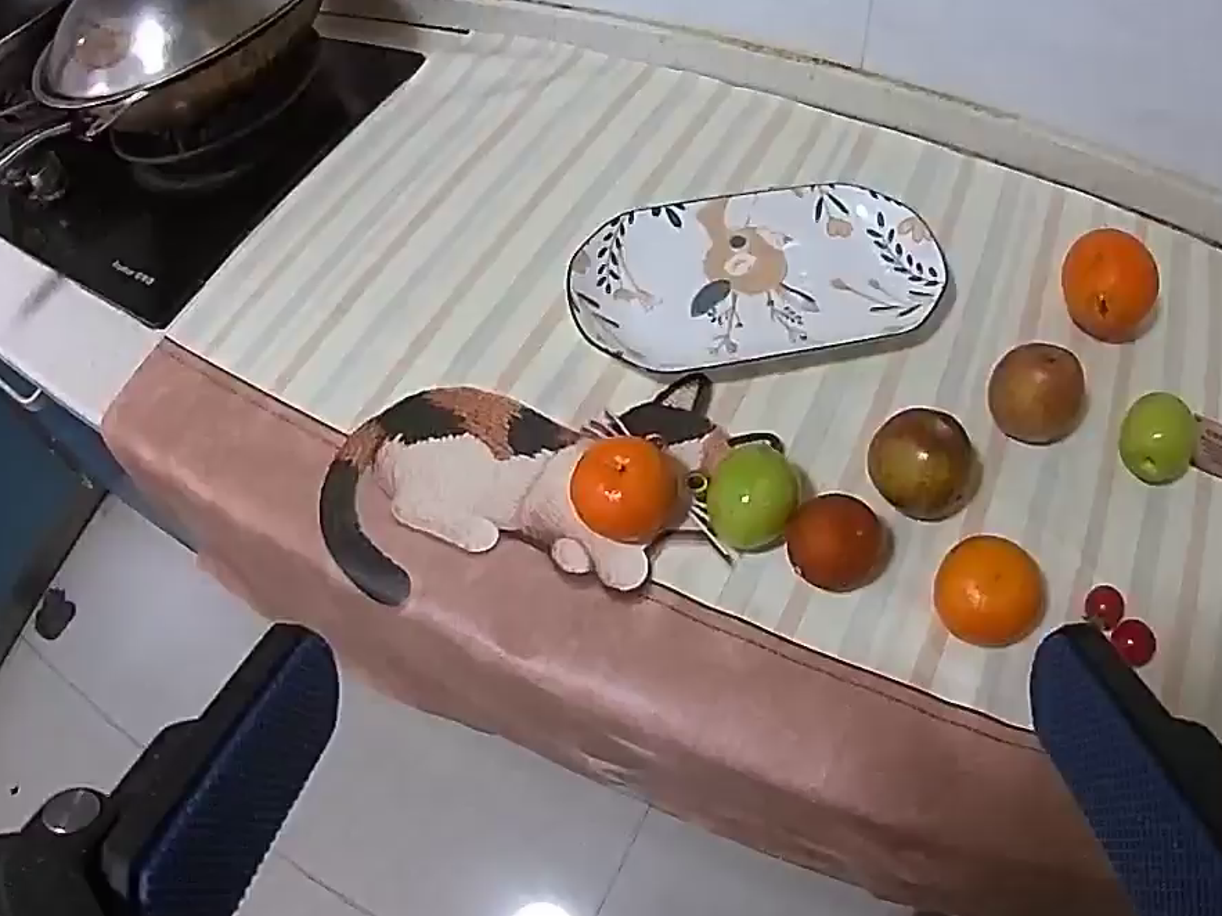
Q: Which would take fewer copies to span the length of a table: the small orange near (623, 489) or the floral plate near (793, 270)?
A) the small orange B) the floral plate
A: B) the floral plate
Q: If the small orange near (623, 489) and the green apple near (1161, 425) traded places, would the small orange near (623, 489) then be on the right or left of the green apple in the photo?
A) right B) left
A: A) right
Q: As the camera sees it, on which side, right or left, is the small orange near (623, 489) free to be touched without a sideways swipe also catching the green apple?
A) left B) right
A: A) left
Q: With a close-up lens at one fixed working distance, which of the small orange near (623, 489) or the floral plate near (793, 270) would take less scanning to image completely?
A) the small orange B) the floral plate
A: A) the small orange
